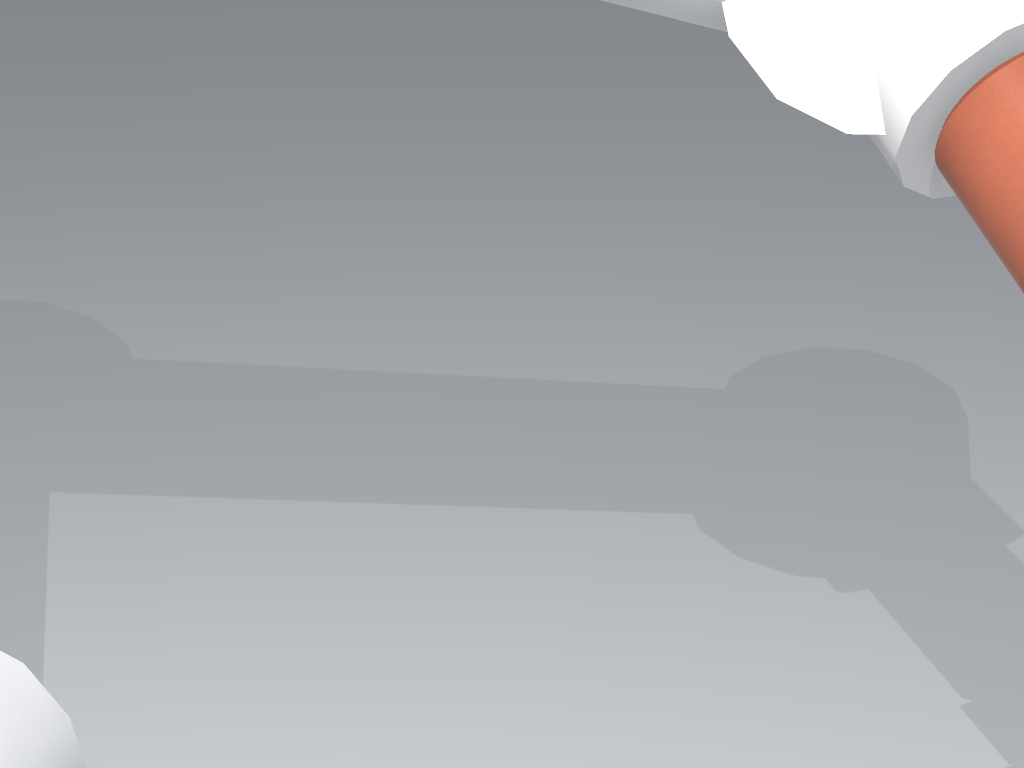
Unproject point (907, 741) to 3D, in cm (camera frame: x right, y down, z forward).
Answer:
(18.3, 16.6, 85.5)

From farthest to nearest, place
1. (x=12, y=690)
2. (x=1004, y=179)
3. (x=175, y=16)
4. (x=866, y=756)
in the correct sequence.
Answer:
(x=175, y=16) > (x=866, y=756) > (x=12, y=690) > (x=1004, y=179)

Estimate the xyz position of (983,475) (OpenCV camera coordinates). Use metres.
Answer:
(0.305, 0.059, 1.192)

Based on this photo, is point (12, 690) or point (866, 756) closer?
point (12, 690)

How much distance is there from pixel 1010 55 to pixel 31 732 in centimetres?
35.3

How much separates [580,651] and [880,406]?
46.3cm

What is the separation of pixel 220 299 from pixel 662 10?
3.745ft

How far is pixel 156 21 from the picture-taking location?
3804mm

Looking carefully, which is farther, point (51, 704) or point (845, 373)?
point (845, 373)

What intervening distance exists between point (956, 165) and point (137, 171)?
1810 millimetres

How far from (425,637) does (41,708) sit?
0.402m

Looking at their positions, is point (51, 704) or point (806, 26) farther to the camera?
point (51, 704)

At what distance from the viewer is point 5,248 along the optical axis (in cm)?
183.6

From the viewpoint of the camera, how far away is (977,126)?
508mm

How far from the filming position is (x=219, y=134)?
97.29 inches

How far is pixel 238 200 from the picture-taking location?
205.2 centimetres

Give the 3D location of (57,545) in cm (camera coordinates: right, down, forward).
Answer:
(-26.9, 9.6, 109.1)

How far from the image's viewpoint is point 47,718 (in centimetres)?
57.8

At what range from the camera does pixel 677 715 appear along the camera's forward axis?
34.68 inches

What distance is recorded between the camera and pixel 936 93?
1.670 ft

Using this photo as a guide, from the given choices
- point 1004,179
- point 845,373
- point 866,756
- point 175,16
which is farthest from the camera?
point 175,16

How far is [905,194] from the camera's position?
6.738 ft

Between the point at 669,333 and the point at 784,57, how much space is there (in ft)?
3.260
